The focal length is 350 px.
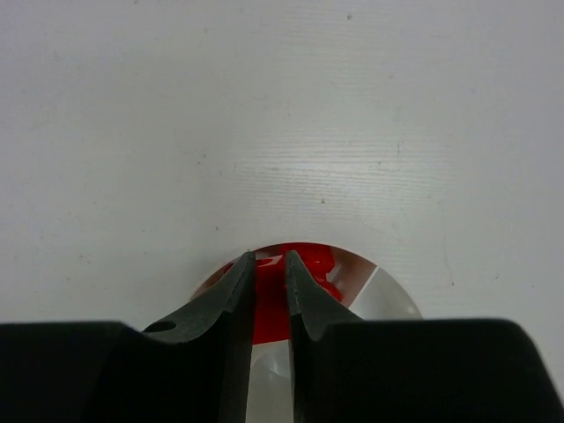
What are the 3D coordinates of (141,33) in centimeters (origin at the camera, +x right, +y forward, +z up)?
(-11.5, 27.9, 14.7)

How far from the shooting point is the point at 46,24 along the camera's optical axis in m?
0.28

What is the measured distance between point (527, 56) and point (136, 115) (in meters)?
0.33

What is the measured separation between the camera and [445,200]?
0.926ft

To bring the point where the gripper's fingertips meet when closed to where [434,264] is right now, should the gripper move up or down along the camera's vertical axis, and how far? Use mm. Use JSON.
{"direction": "down", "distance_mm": 22}

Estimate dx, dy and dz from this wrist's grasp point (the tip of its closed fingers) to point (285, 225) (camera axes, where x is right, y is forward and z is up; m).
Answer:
(0.007, 0.129, 0.010)

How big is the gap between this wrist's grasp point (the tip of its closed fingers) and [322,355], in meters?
0.11

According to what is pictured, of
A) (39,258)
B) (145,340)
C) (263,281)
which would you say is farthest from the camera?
(39,258)

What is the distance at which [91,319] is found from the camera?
0.893ft

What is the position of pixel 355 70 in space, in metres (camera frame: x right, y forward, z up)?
(0.059, 0.283, 0.118)

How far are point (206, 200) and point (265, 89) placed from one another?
0.10 meters

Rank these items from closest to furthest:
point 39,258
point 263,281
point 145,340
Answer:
point 145,340
point 263,281
point 39,258

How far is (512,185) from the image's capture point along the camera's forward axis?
0.933ft

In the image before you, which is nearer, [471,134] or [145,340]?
[145,340]

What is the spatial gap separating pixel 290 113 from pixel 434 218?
5.71 inches

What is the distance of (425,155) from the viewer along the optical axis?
0.928 feet

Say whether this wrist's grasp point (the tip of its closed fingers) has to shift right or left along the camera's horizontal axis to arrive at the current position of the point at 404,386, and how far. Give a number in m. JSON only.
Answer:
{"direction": "right", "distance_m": 0.016}

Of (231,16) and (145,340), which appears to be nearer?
(145,340)

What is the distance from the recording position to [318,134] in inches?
11.06

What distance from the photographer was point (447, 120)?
0.28 meters

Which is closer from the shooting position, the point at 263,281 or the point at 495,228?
the point at 263,281

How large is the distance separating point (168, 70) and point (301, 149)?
125mm

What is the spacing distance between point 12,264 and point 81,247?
56 millimetres

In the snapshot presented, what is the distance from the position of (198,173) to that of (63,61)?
142 millimetres

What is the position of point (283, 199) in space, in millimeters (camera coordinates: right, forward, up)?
(0, 279, 12)

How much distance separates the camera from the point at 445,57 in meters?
0.29

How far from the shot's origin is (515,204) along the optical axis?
0.28m
